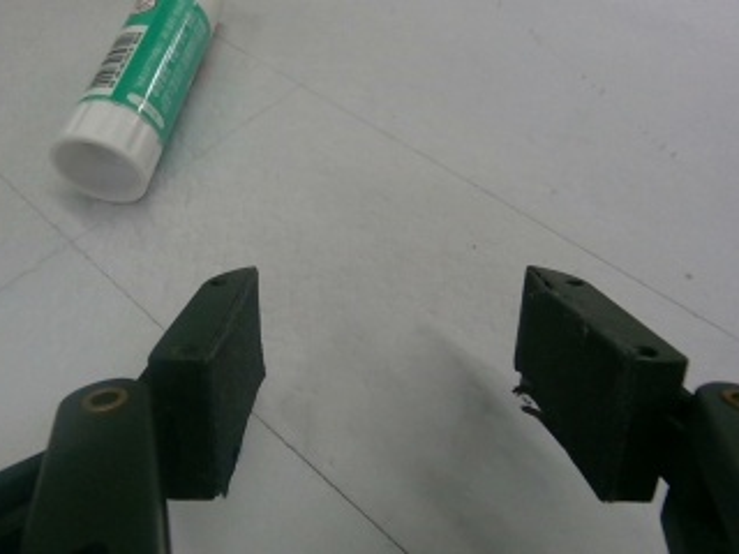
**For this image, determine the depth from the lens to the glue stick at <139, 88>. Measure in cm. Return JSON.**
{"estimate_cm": 13.4}

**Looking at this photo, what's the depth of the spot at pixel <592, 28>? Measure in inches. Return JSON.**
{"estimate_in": 8.2}

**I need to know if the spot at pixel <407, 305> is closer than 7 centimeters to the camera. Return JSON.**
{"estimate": false}

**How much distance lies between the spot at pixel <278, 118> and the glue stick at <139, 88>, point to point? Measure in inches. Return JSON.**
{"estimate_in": 1.8}

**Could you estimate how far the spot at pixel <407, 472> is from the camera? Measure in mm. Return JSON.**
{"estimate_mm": 109}

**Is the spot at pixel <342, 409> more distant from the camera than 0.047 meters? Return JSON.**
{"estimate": true}

